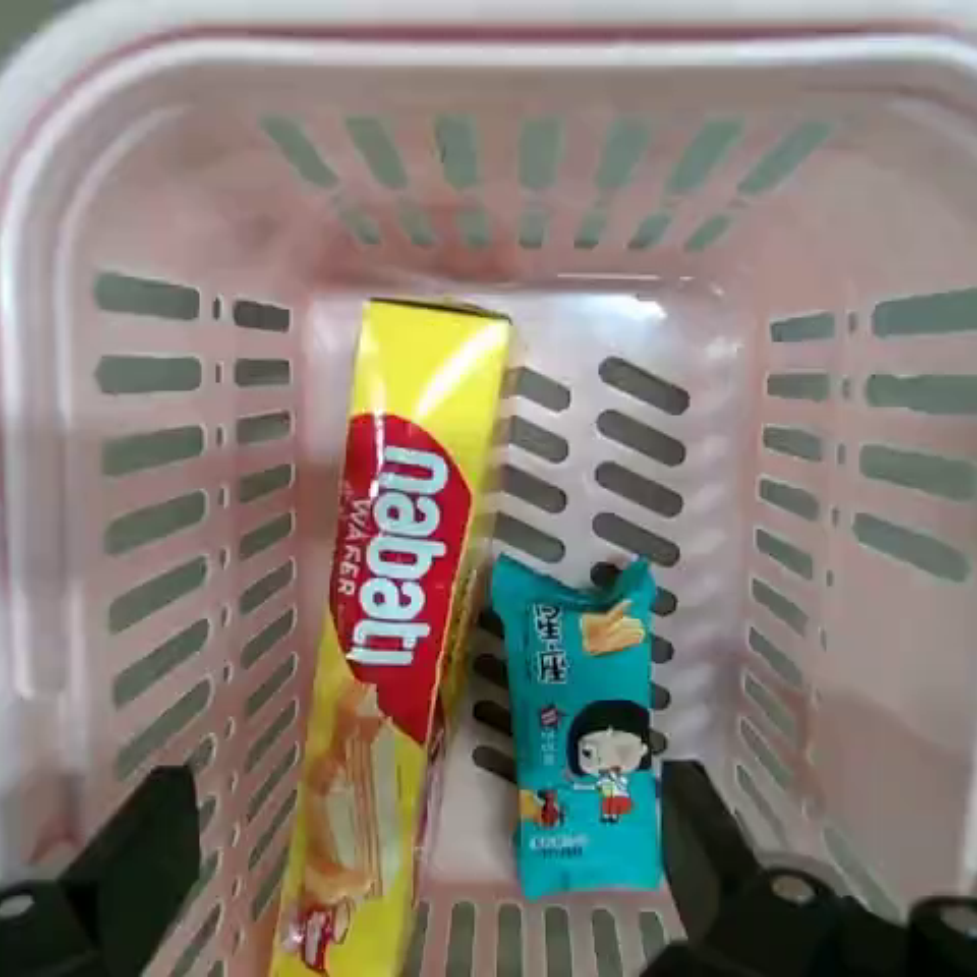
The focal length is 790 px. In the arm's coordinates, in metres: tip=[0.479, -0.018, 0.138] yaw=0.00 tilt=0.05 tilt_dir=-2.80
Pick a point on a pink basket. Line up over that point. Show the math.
Pink basket: at (9, 410)
Spot straight below the gripper: (457, 665)
Error right in the picture ≈ -0.070 m
Error up in the picture ≈ 0.071 m
Picture right, in the arm's axes = (cos(yaw), sin(yaw)) = (cos(0.00), sin(0.00)) = (1.000, 0.000)
Picture up, in the arm's axes = (-sin(yaw), cos(yaw)) = (0.000, 1.000)
Move = error right × picture right + error up × picture up = -0.070 × (1.000, 0.000) + 0.071 × (0.000, 1.000) = (-0.070, 0.071) m
Target = tip + move = (0.479, -0.018) + (-0.070, 0.071) = (0.409, 0.053) m
Distance to move = √((-0.070)² + 0.071²) = 0.100 m
Already lined up (within 0.02 m)? 0.100 ≥ 0.02, so no
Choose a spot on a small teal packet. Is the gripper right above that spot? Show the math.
Small teal packet: at (583, 727)
Spot straight below the gripper: (457, 665)
Error right in the picture ≈ 0.038 m
Error up in the picture ≈ -0.036 m
Picture right, in the arm's axes = (cos(yaw), sin(yaw)) = (cos(0.00), sin(0.00)) = (1.000, 0.000)
Picture up, in the arm's axes = (-sin(yaw), cos(yaw)) = (0.000, 1.000)
Move = error right × picture right + error up × picture up = 0.038 × (1.000, 0.000) + (-0.036) × (0.000, 1.000) = (0.038, -0.036) m
Target = tip + move = (0.479, -0.018) + (0.038, -0.036) = (0.517, -0.054) m
Distance to move = √(0.038² + (-0.036)²) = 0.052 m
Lined up (within 0.02 m)? 0.052 ≥ 0.02, so no
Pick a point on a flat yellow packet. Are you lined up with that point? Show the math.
Flat yellow packet: at (387, 672)
Spot straight below the gripper: (457, 665)
Error right in the picture ≈ -0.016 m
Error up in the picture ≈ 0.005 m
Picture right, in the arm's axes = (cos(yaw), sin(yaw)) = (cos(0.00), sin(0.00)) = (1.000, 0.000)
Picture up, in the arm's axes = (-sin(yaw), cos(yaw)) = (0.000, 1.000)
Move = error right × picture right + error up × picture up = -0.016 × (1.000, 0.000) + 0.005 × (0.000, 1.000) = (-0.016, 0.005) m
Target = tip + move = (0.479, -0.018) + (-0.016, 0.005) = (0.463, -0.013) m
Distance to move = √((-0.016)² + 0.005²) = 0.017 m
Lined up (within 0.02 m)? 0.017 < 0.02, so yes
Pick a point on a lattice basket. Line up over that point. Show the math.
Lattice basket: at (68, 121)
Spot straight below the gripper: (457, 665)
Error right in the picture ≈ -0.056 m
Error up in the picture ≈ 0.117 m
Picture right, in the arm's axes = (cos(yaw), sin(yaw)) = (cos(0.00), sin(0.00)) = (1.000, 0.000)
Picture up, in the arm's axes = (-sin(yaw), cos(yaw)) = (0.000, 1.000)
Move = error right × picture right + error up × picture up = -0.056 × (1.000, 0.000) + 0.117 × (0.000, 1.000) = (-0.056, 0.117) m
Target = tip + move = (0.479, -0.018) + (-0.056, 0.117) = (0.423, 0.099) m
Distance to move = √((-0.056)² + 0.117²) = 0.130 m
Already lined up (within 0.02 m)? 0.130 ≥ 0.02, so no
